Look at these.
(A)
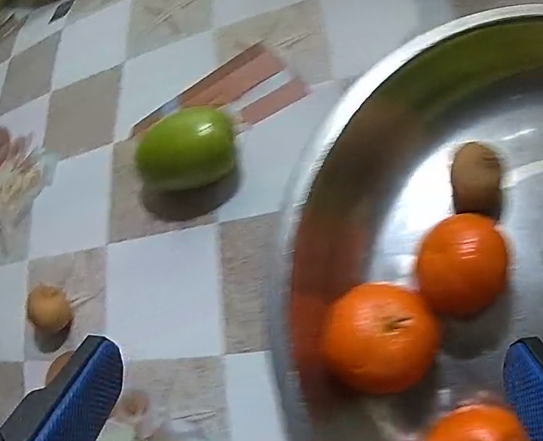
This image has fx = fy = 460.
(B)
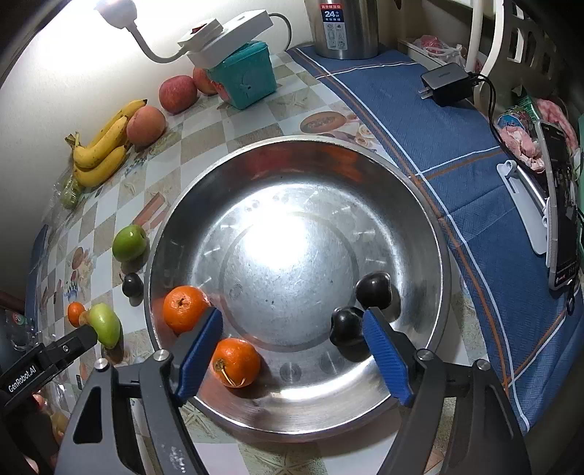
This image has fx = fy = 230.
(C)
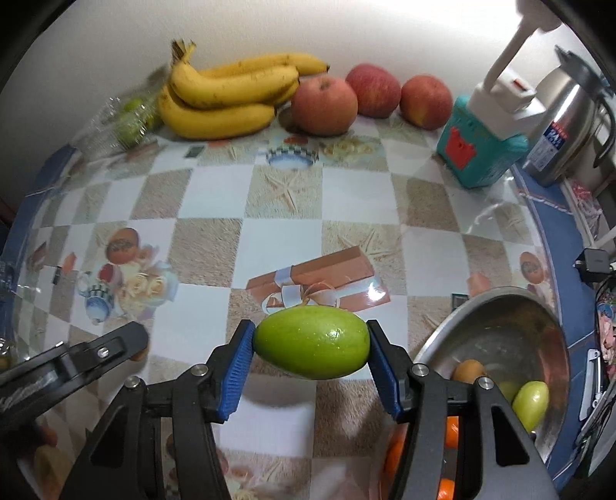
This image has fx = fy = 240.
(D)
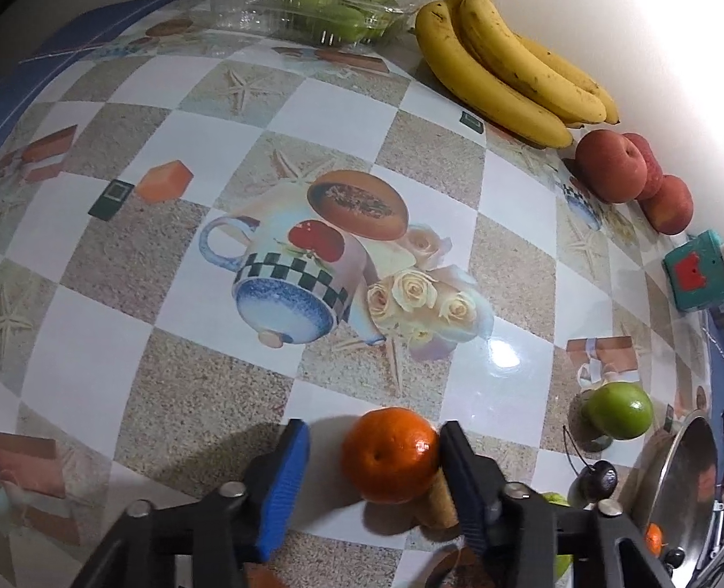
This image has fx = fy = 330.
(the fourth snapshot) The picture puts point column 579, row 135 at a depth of 28.8 centimetres.
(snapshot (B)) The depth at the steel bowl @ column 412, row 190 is 13.9 centimetres.
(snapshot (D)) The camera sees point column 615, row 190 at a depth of 22.3 centimetres.
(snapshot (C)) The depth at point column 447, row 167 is 22.3 centimetres.
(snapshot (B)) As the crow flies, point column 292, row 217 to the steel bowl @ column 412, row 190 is 10.0 centimetres.
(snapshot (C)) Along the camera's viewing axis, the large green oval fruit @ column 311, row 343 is 9.3 centimetres out.
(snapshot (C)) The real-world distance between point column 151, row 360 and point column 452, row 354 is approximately 23.7 centimetres.
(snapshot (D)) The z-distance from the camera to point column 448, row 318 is 15.4 centimetres.
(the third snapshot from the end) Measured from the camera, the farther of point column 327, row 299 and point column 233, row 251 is point column 233, row 251.
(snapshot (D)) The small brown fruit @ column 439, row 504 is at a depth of 10.2 centimetres.
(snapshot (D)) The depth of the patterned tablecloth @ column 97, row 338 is 11.0 centimetres.
